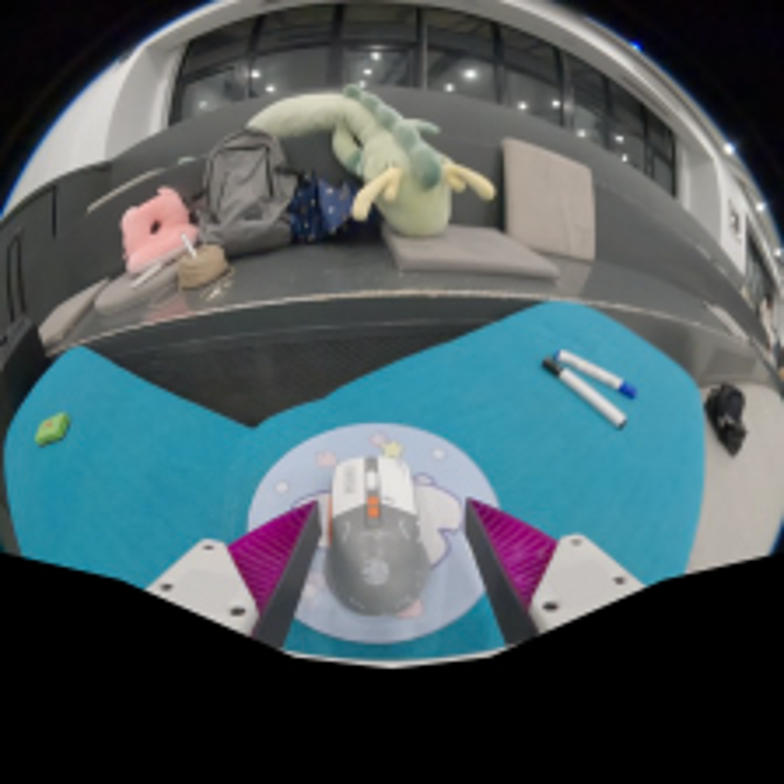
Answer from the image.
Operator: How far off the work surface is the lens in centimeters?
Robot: 22.2
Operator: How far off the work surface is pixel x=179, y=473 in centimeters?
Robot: 0.0
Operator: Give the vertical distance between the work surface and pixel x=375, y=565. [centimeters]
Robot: 4.5
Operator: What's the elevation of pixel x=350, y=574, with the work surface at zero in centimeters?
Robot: 3.6
